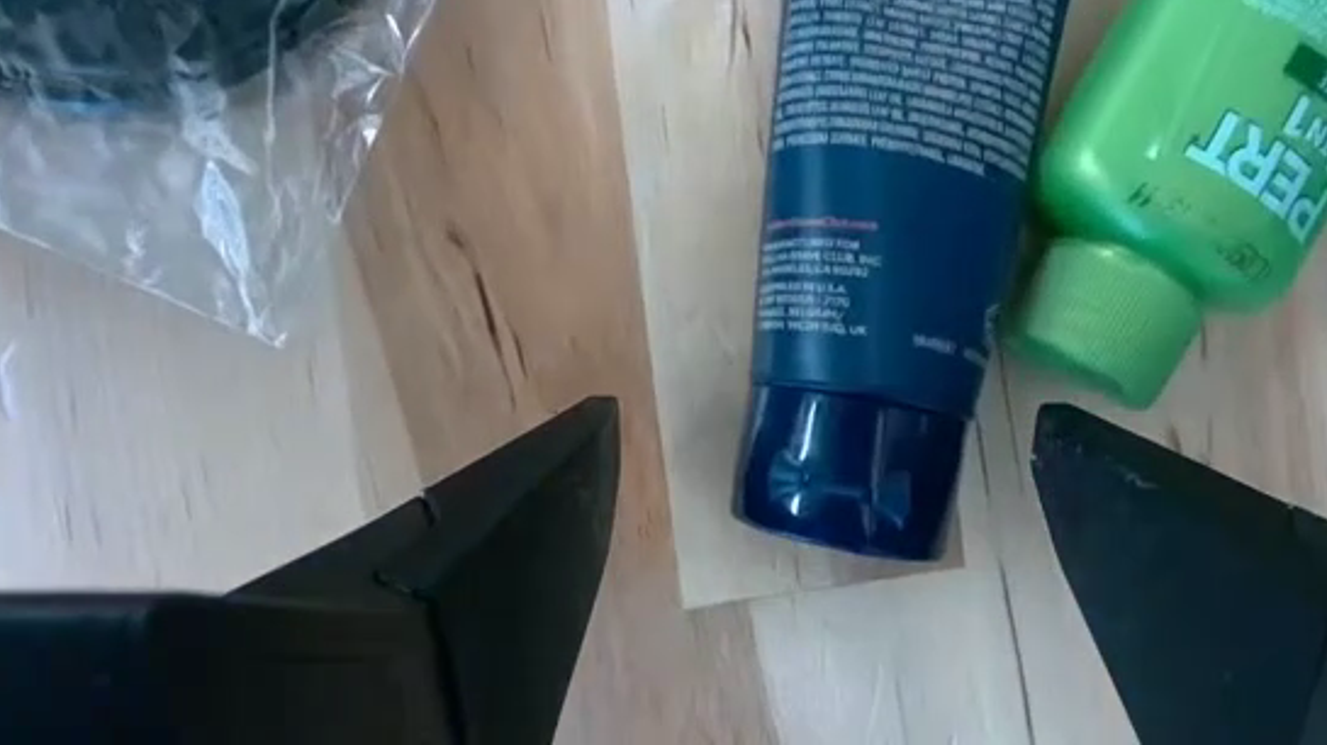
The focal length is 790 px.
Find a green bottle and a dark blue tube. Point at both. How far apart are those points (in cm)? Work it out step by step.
Green bottle: at (1262, 101), depth: about 9.5 cm
Dark blue tube: at (899, 234), depth: about 9.5 cm
Gap in the image plane: about 4.7 cm
Depth gap = 9.5 - 9.5 = 0.0 cm
Distance = sqrt(gap in the image plane^2 + depth gap^2) = sqrt(4.7^2 + 0.0^2) = 4.7 cm
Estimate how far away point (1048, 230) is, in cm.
10.6
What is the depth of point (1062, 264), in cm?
9.9
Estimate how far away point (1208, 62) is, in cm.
9.6
